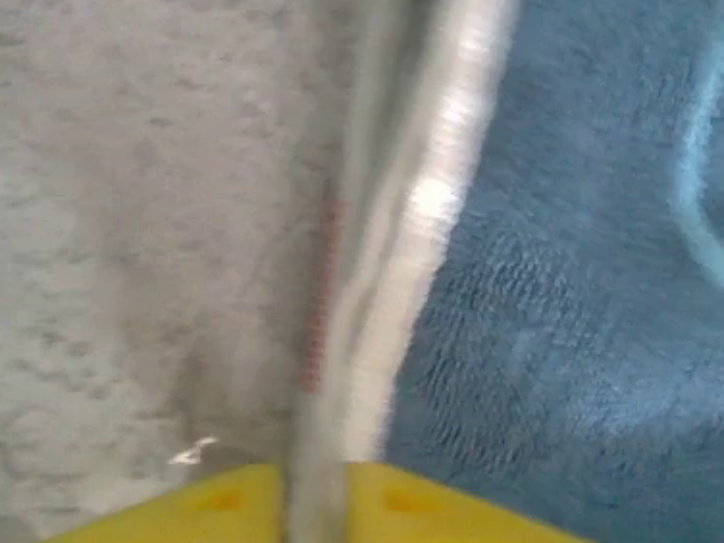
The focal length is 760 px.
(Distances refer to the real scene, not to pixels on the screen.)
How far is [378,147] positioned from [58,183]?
44 millimetres

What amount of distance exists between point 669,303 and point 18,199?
10.6 centimetres

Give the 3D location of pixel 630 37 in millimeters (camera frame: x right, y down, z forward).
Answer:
(42, -37, 120)

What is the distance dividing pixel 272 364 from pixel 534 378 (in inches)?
1.66

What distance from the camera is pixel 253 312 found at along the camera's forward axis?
0.10 metres

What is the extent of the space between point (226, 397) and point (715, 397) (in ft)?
0.30

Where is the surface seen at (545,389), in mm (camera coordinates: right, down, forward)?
(29, 18, 123)

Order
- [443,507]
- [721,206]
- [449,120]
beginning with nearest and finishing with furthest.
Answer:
[443,507]
[449,120]
[721,206]

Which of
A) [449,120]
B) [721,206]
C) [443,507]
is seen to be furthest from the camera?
[721,206]

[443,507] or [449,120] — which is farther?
[449,120]

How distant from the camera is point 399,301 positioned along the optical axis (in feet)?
0.35

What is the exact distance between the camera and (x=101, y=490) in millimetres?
97

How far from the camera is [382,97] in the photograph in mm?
106

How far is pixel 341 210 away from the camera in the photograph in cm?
10.8

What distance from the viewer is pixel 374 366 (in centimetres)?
10.6

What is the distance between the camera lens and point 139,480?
100 mm

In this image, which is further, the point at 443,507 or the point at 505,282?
the point at 505,282

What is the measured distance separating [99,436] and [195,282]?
0.02 metres

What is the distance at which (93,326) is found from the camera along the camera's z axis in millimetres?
92

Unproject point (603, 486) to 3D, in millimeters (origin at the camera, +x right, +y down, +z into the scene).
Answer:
(40, 36, 133)

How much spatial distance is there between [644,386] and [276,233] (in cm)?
7.1

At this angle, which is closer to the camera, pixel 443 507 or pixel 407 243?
pixel 443 507

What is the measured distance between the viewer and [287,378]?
0.11 m
